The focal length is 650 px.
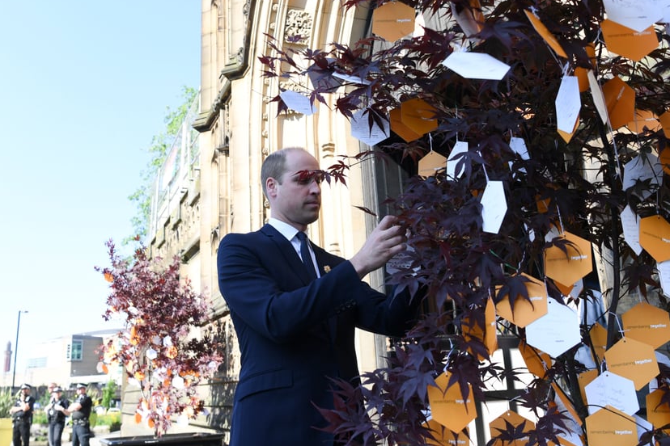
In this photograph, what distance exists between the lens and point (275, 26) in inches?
317

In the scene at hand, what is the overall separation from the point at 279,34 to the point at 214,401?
5084mm

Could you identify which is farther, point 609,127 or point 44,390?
point 44,390

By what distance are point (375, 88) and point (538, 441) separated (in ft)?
3.30

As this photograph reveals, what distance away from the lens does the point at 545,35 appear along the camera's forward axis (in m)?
1.42

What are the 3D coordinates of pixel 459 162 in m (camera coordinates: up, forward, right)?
(0.15, 1.56, 0.30)

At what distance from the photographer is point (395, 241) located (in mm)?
1796

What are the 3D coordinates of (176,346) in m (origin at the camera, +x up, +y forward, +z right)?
(-1.61, 8.44, -2.06)

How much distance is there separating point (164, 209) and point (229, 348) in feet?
37.3

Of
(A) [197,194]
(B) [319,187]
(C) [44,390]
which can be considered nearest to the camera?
(B) [319,187]

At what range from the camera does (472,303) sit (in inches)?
58.2

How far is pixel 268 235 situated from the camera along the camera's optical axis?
2321 mm

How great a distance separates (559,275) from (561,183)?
412 mm

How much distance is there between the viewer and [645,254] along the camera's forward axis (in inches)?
74.6

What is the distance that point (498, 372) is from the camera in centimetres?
195

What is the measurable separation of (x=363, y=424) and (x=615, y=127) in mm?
1013

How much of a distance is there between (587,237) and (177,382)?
6.88 meters

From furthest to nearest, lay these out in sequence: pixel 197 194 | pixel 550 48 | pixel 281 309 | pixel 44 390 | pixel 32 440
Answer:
pixel 44 390 → pixel 32 440 → pixel 197 194 → pixel 281 309 → pixel 550 48

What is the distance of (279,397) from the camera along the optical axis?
200cm

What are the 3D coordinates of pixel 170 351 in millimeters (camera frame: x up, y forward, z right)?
(-1620, 8179, -2080)

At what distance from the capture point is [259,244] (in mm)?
2229

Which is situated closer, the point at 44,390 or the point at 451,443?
the point at 451,443
